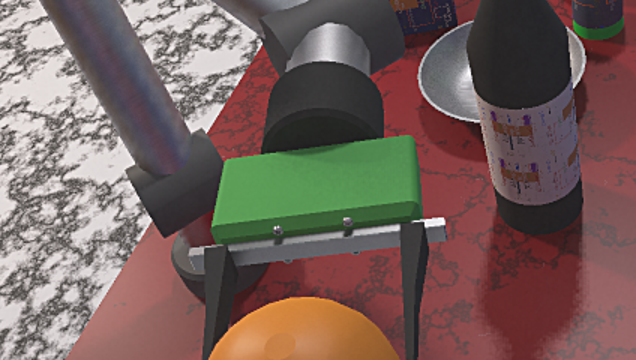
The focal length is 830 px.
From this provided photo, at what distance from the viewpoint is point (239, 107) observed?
952mm

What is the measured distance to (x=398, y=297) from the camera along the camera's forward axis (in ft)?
2.34

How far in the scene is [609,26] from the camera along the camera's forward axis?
33.46 inches

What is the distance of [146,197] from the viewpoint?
26.85 inches

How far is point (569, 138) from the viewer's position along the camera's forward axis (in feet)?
2.13

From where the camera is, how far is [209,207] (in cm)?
70.6

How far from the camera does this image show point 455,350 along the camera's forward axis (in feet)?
2.18

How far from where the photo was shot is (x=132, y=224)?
2046mm

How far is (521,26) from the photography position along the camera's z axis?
572mm
